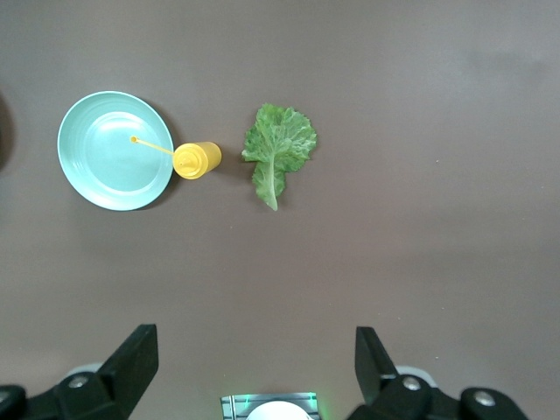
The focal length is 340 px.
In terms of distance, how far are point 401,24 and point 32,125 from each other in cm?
64.7

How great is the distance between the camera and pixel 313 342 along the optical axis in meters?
0.668

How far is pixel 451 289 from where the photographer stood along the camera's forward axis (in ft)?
2.093

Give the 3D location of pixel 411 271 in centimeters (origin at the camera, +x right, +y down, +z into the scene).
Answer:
(24.2, 11.2, 63.2)

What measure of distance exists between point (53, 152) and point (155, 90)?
0.712ft

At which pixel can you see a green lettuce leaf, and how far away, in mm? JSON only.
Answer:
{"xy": [278, 151], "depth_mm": 567}

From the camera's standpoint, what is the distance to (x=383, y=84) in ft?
1.840

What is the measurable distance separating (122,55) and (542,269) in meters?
0.840

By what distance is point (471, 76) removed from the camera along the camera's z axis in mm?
555

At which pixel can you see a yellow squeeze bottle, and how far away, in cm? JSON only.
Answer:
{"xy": [195, 160], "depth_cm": 44.3}

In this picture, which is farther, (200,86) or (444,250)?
(444,250)

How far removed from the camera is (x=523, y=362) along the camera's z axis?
26.36 inches

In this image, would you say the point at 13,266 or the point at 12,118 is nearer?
the point at 12,118

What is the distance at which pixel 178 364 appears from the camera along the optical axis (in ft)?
2.245

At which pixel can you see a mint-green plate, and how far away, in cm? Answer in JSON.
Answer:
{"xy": [114, 151], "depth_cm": 58.7}

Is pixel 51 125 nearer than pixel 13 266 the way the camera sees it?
Yes

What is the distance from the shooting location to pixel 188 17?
21.39 inches

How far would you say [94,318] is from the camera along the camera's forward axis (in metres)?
0.664

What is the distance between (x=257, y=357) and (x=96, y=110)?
544mm

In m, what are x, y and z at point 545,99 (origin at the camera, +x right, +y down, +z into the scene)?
(0.441, -0.188, 0.561)
